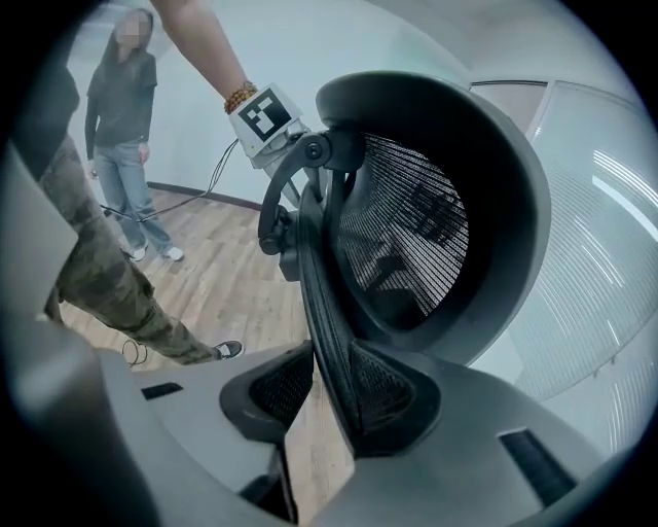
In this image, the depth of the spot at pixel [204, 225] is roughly 1322 mm.
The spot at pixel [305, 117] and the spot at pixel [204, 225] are 1417 mm apart.
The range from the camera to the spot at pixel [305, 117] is 1037 mm.
